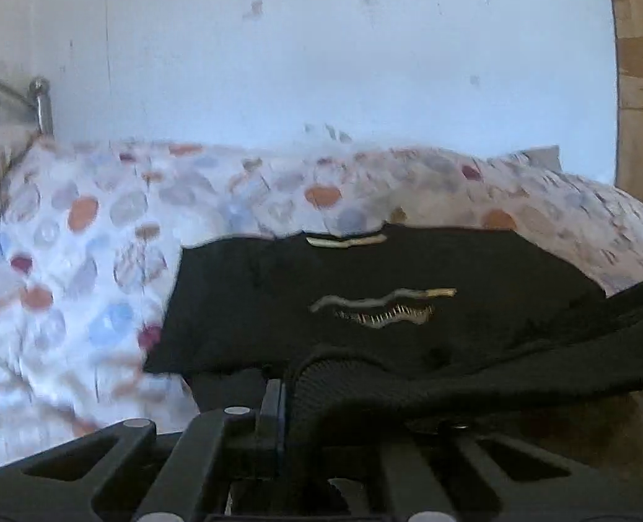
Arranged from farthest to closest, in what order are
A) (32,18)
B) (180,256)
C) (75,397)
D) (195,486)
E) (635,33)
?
(32,18), (635,33), (180,256), (75,397), (195,486)

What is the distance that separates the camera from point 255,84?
154.9 centimetres

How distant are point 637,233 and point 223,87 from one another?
1384 millimetres

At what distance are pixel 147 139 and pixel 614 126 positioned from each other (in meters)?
1.791

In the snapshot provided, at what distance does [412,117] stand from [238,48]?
659 millimetres

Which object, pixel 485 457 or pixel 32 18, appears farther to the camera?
pixel 32 18

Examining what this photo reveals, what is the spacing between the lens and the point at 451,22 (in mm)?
1430

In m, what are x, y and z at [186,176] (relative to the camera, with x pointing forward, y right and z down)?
(0.754, -0.226, -0.144)

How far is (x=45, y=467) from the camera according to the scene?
7.0 centimetres

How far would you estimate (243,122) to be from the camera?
5.233ft

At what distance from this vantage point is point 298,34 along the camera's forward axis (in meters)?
1.484

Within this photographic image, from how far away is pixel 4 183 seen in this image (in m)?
0.670

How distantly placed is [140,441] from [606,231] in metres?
0.822

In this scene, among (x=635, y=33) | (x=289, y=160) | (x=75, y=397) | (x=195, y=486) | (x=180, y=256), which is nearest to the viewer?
(x=195, y=486)

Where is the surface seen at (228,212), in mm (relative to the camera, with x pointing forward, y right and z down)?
(700, -142, -75)

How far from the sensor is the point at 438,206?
767 millimetres

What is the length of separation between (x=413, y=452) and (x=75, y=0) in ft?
6.590

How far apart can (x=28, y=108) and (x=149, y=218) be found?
1.388 m

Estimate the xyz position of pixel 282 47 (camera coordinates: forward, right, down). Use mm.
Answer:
(1502, -128, -747)

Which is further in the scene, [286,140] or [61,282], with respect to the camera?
[286,140]

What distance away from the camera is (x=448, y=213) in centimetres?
75.0

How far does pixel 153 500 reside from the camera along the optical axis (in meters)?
0.062

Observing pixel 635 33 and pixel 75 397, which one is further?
pixel 635 33
